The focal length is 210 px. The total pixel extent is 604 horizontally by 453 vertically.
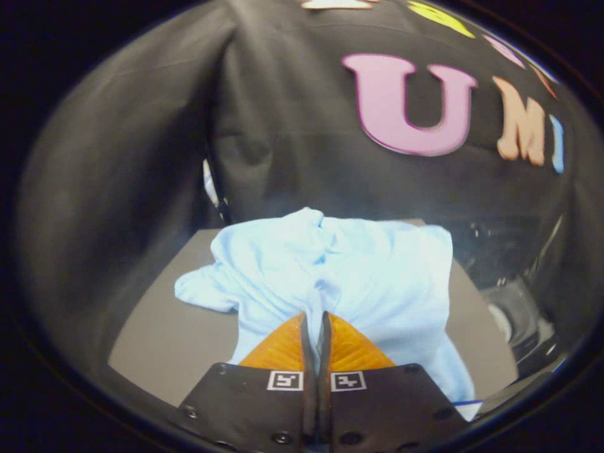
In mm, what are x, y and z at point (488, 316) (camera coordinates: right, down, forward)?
(199, 110, 130)

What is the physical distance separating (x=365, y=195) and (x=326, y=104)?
281 mm

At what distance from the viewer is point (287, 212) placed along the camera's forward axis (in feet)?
1.754

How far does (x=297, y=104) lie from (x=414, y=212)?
1.452 ft

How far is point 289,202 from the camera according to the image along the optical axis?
0.523 metres

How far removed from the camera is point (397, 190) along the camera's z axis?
1.590 feet

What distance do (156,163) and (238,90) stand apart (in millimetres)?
248

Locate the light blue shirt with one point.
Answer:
(344,277)

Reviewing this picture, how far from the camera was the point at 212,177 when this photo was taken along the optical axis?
45.9 centimetres

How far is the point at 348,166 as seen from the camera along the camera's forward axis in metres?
0.470

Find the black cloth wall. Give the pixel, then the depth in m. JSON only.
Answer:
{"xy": [293, 158], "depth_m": 0.465}

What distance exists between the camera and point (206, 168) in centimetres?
43.4

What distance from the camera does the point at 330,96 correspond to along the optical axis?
1.215 ft

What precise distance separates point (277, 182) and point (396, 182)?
0.973 ft

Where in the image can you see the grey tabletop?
(167, 339)

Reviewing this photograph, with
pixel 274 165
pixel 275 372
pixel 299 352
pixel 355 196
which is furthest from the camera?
pixel 355 196

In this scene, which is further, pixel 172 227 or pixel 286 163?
pixel 286 163

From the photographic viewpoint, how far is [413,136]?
39.0cm

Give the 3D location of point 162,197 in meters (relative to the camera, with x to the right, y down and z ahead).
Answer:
(-0.270, -0.065, 0.325)

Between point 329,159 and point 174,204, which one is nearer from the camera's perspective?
point 174,204
